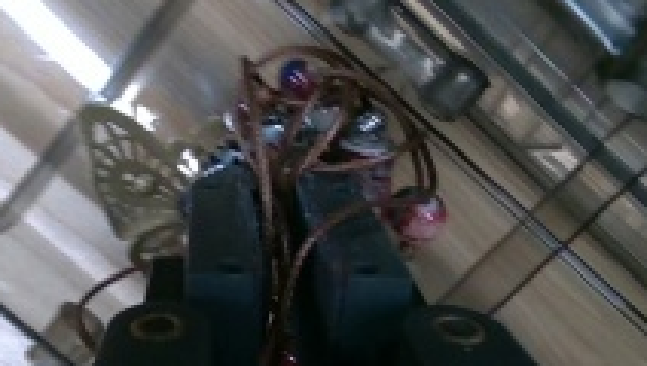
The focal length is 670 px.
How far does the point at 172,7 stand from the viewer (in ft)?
0.485

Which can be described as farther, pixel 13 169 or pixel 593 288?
pixel 593 288

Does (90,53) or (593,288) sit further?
(593,288)

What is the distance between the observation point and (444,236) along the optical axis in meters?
0.161

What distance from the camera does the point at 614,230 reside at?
167 mm

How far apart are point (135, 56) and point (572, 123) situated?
0.332ft

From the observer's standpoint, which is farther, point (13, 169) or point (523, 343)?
point (523, 343)

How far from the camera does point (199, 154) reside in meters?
0.143

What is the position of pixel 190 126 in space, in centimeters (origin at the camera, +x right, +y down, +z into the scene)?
(-3.0, -1.3, 14.5)

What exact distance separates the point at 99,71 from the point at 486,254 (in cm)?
10.0

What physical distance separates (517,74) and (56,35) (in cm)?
10.6

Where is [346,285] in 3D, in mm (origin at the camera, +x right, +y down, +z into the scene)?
(2, 12, 80)

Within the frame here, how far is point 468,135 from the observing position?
160mm

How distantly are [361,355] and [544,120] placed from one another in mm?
100

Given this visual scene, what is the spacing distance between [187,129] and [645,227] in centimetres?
10.9

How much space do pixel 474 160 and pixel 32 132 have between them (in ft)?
0.337

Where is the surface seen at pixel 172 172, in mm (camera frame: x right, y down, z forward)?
(-33, -2, 144)

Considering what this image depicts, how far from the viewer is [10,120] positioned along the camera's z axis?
144mm

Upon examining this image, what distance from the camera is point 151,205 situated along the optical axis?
14.4 cm

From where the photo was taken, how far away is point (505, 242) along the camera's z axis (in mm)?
164

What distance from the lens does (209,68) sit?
0.492 feet
